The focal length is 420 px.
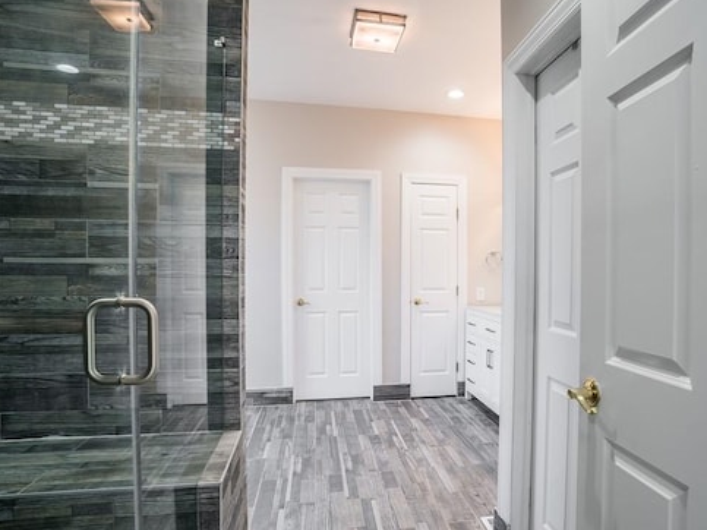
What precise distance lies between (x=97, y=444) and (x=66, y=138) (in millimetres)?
1164

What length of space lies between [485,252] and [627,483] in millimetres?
3402

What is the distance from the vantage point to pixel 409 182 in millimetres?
3966

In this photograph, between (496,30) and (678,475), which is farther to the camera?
(496,30)

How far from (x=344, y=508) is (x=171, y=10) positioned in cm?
234

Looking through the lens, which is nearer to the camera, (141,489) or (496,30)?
(141,489)

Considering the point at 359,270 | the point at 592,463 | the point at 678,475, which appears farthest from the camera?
the point at 359,270

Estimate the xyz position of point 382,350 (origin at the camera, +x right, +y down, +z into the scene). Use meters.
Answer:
(0.29, 0.80, 3.93)

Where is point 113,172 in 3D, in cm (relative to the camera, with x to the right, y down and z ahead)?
(-87, -34, 167)

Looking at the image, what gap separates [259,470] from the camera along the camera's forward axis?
2612 mm

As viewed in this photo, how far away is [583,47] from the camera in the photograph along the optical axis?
1.00m

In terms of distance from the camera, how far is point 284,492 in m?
2.34

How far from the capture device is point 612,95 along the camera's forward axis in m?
0.88

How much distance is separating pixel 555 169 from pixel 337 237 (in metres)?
2.62

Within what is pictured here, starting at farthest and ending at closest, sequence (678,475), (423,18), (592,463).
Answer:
1. (423,18)
2. (592,463)
3. (678,475)

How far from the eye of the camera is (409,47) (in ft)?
9.44

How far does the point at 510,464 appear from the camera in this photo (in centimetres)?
170

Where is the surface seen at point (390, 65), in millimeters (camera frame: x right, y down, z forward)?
(282, -1456, 3133)

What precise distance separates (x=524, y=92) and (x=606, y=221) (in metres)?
1.02

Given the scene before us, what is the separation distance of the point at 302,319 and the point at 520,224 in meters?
2.63

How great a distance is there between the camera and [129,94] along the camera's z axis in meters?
1.61

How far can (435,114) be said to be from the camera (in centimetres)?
402

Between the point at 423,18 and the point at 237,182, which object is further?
the point at 423,18
